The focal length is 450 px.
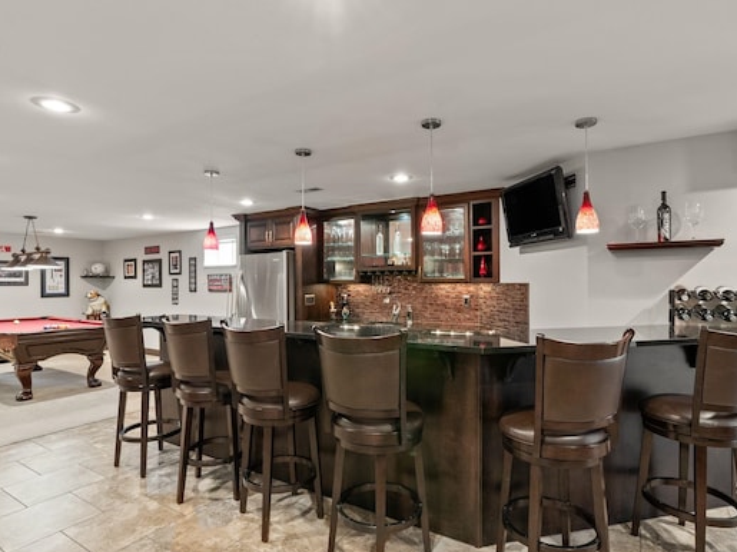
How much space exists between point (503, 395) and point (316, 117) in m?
1.91

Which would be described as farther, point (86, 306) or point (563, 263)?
point (86, 306)

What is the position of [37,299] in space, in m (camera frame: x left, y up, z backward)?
(6.23, -0.45, -8.58)

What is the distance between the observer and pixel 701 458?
201cm

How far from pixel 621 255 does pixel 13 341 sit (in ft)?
20.5

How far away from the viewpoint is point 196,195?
16.3 feet

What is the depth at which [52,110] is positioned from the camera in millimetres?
2580

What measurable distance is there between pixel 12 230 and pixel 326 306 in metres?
5.95

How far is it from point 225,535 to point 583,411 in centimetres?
193

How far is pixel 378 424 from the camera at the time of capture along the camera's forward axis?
79.5 inches

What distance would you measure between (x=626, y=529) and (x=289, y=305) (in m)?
4.17

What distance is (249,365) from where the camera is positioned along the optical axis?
2325 mm

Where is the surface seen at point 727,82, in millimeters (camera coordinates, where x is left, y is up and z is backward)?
(-1805, 973, -2237)

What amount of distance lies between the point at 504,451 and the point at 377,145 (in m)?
2.19

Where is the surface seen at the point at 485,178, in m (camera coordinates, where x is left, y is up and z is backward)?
(-1.11, 0.92, -4.24)

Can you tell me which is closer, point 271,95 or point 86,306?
point 271,95

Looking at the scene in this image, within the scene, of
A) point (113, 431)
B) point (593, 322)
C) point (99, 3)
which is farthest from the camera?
point (113, 431)

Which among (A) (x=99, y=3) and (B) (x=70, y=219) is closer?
(A) (x=99, y=3)

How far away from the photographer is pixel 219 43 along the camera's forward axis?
6.15ft

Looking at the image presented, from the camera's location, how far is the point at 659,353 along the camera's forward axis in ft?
8.13

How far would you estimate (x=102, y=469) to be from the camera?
326 cm

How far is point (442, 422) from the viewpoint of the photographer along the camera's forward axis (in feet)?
7.69

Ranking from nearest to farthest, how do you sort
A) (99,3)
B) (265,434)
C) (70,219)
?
1. (99,3)
2. (265,434)
3. (70,219)
